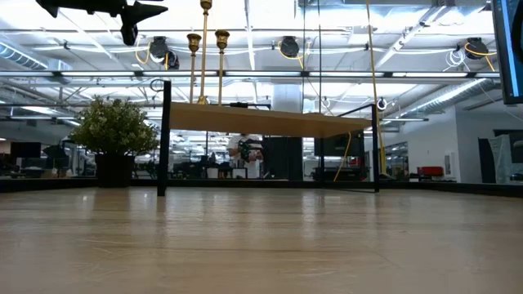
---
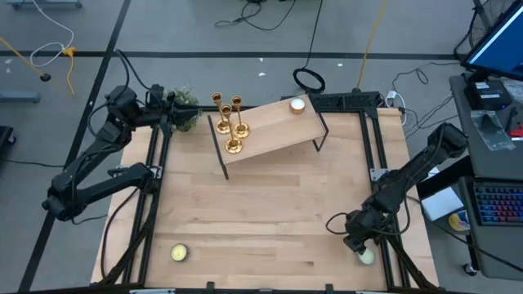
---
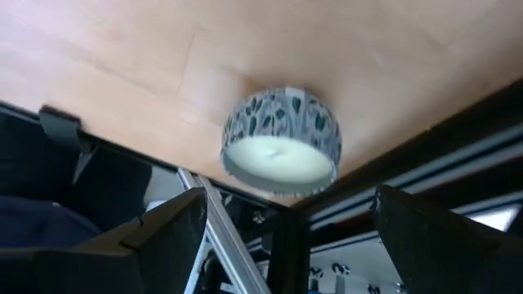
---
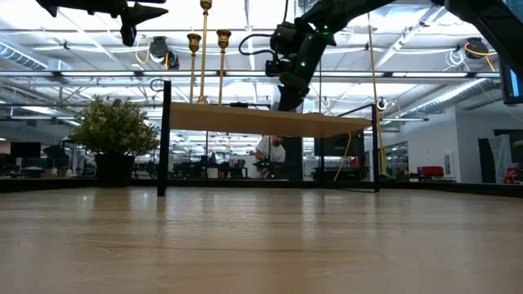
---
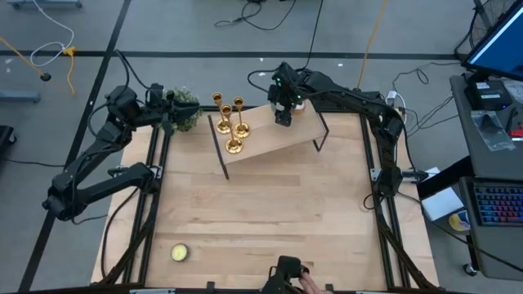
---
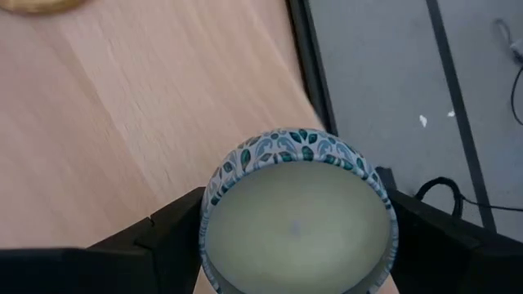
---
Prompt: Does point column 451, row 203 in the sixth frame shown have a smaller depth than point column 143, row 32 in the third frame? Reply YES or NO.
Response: NO

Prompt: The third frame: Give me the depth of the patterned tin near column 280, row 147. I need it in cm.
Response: 12.3

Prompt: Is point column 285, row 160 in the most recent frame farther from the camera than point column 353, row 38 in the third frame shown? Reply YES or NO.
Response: NO

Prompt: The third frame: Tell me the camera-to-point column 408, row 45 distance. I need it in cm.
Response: 10.2

